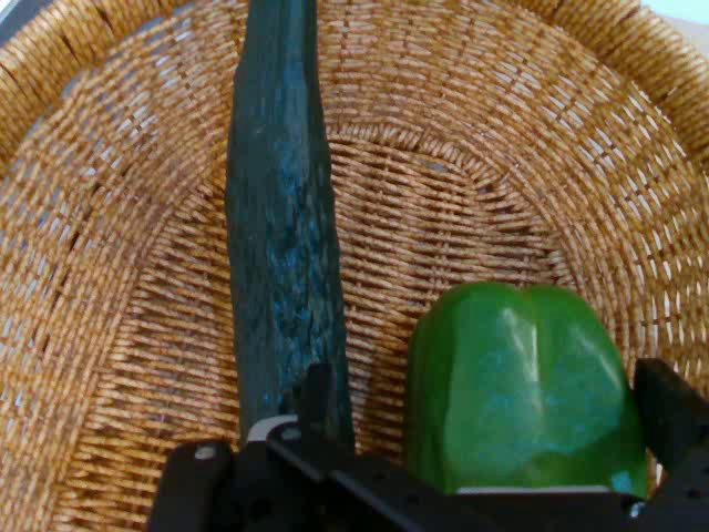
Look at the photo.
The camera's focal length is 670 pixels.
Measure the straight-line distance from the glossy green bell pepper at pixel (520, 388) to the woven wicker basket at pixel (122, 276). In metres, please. Estimated: 0.149 meters.
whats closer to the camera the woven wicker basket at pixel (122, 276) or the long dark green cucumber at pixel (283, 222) The long dark green cucumber is closer.
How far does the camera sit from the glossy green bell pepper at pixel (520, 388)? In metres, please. Somewhere near 0.188 meters.
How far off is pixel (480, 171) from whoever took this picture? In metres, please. Close to 0.273 meters.
